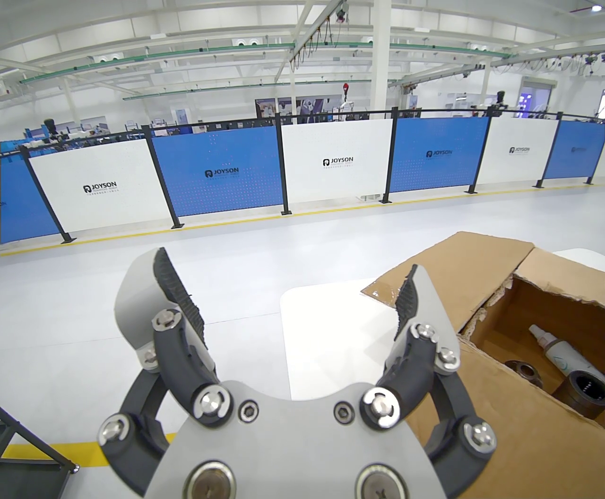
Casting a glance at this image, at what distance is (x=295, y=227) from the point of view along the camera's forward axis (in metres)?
2.52

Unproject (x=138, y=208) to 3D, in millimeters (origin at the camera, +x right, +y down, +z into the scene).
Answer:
(-1876, -559, 2661)

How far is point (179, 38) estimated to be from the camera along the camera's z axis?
616.2cm

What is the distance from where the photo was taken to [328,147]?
8.800 feet

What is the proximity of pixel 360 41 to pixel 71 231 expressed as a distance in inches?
363.38

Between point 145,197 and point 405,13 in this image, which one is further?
point 405,13

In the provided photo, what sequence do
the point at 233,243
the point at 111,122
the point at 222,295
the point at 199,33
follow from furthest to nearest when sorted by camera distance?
the point at 111,122 → the point at 199,33 → the point at 233,243 → the point at 222,295

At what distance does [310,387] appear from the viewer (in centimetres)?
34.4

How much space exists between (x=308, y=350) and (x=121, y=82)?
11.15 metres

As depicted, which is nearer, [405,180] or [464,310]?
[464,310]

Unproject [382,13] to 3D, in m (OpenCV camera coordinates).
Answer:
(1.014, -2.771, 2.378)

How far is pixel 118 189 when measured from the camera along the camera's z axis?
2.54m

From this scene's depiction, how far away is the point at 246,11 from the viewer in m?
6.42

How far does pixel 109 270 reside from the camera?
6.585ft

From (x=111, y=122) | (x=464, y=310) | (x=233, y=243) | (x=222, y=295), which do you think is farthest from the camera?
(x=111, y=122)

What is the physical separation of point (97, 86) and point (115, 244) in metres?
8.83

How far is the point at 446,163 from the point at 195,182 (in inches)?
129.82

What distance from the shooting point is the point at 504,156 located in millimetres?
3083

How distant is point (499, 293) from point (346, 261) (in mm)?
1612

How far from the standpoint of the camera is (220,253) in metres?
2.15

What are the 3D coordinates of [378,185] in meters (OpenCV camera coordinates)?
(1.132, -0.919, 2.986)

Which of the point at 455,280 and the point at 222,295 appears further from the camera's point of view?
the point at 222,295

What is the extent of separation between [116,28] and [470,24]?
37.223 ft
